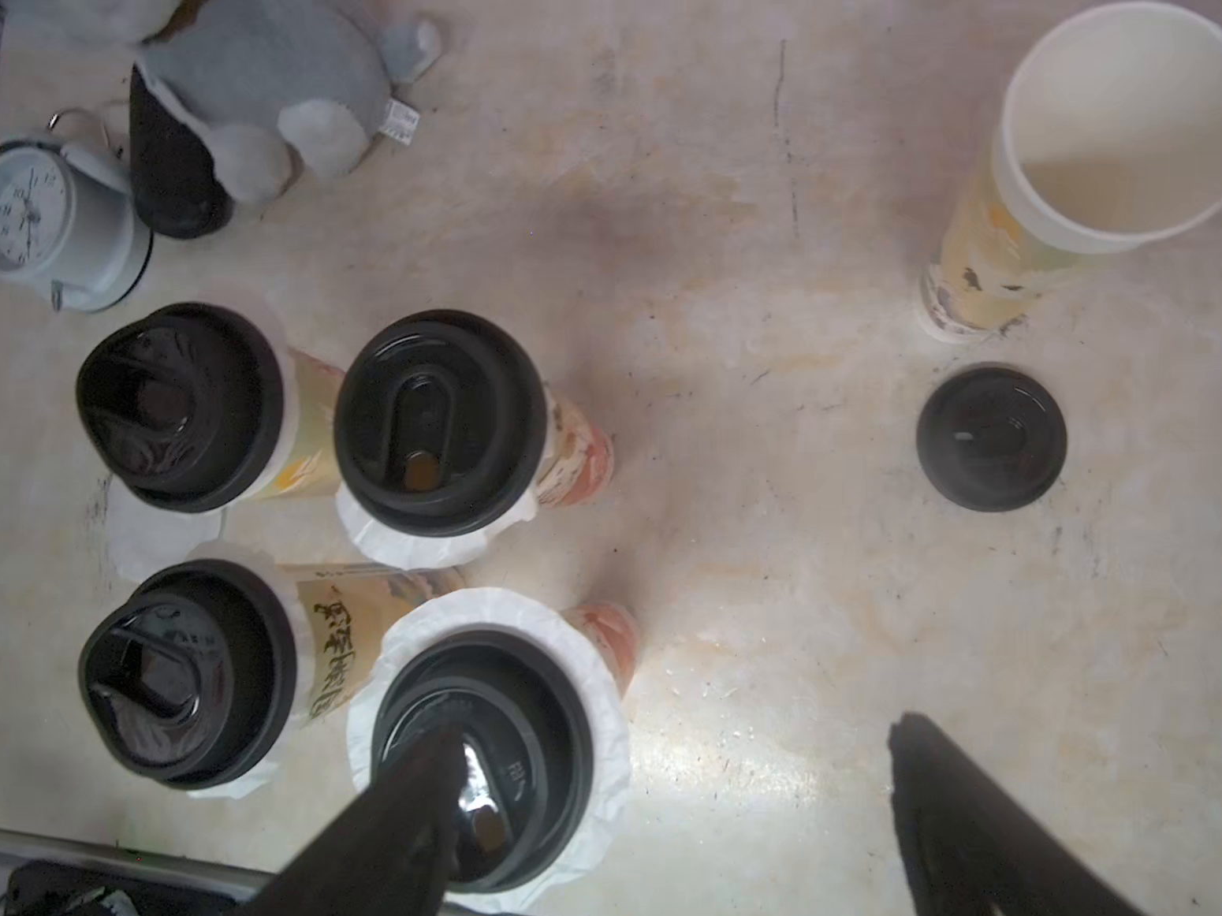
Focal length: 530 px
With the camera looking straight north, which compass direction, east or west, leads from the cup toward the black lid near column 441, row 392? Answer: west
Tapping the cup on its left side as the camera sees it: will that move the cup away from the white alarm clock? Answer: yes
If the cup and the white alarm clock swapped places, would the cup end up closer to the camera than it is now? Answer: no
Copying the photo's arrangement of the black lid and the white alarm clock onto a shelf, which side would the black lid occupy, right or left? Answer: right
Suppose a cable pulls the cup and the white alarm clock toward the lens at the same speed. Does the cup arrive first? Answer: yes
